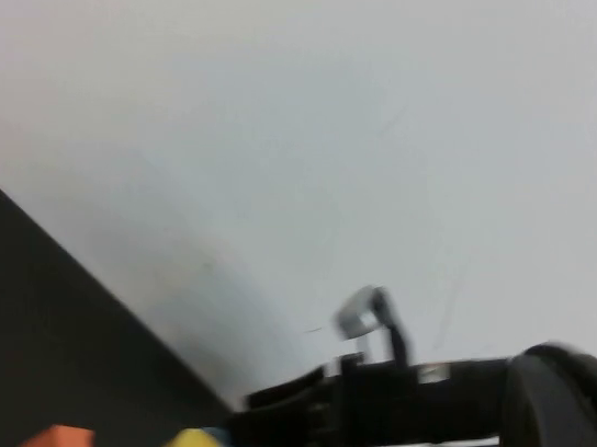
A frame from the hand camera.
How far away does the spot at 79,411 sit from the point where this was shot? Measure in millimeters. Leave out the unit.
572
Report the depth value at the spot at 484,130. Measure in millimeters. Leave out the unit.
647
What depth does the camera see the spot at 166,130 at? Measure in millimeters. Leave out the unit.
641
